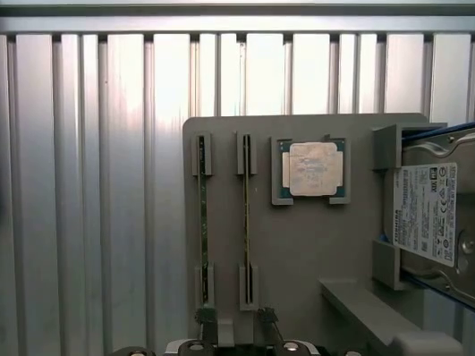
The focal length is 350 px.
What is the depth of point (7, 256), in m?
0.315
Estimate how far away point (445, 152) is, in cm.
21.2
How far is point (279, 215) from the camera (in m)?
0.300
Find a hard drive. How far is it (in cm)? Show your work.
Position in the image: (442, 198)
Edge pixels: (442, 130), (442, 291)
Size in pixels = 291 - 130 = 161 px
True size ≈ 10.3 cm
Depth = focal length × true size / size in pixels = 350 × 10.3 / 161 = 22.4 cm
